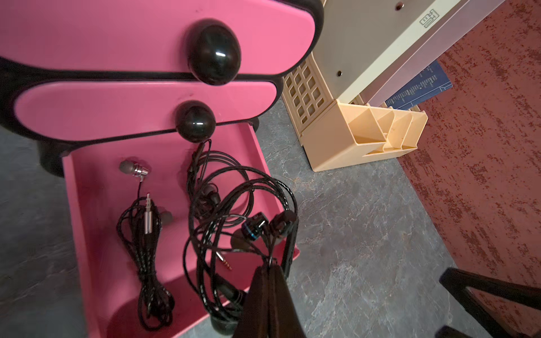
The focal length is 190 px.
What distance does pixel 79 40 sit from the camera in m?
0.083

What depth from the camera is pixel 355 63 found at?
0.250 m

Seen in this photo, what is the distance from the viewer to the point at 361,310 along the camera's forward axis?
0.263 metres

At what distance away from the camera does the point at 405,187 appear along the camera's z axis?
0.456 metres

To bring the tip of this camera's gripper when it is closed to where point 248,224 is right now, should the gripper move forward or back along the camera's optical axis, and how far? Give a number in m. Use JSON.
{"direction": "forward", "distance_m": 0.020}

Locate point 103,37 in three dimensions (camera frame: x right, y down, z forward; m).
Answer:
(-0.075, -0.055, 0.086)

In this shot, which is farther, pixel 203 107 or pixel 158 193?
pixel 158 193

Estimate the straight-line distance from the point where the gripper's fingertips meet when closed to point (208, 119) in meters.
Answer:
0.109

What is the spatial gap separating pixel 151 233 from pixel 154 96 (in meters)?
0.104

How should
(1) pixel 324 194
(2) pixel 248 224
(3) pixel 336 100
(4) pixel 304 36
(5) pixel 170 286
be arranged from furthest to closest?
(1) pixel 324 194 > (3) pixel 336 100 > (5) pixel 170 286 > (4) pixel 304 36 > (2) pixel 248 224

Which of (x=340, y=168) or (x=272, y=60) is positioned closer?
(x=272, y=60)

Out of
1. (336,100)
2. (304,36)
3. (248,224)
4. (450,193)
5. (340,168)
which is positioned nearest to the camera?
(248,224)

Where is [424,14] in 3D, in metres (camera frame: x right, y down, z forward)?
(0.155, -0.142, 0.188)

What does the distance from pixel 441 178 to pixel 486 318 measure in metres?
0.434

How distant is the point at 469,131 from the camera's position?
428 mm

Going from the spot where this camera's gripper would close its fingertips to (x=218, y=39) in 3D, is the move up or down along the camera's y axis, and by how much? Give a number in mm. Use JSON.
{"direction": "up", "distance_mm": 111}

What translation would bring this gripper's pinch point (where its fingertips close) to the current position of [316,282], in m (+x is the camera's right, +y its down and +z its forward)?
(0.063, 0.090, 0.154)

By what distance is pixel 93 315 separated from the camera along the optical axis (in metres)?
0.123

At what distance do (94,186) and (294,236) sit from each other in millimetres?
174

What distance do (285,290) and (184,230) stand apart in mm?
149

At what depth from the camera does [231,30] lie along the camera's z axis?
101 mm

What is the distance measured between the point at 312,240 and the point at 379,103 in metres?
0.269

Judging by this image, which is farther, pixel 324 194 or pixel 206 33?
pixel 324 194

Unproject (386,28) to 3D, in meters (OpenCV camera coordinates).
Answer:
(0.134, -0.148, 0.216)

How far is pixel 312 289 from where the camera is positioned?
0.794ft

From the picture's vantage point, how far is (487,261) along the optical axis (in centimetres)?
43.1

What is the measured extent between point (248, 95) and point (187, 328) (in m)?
0.179
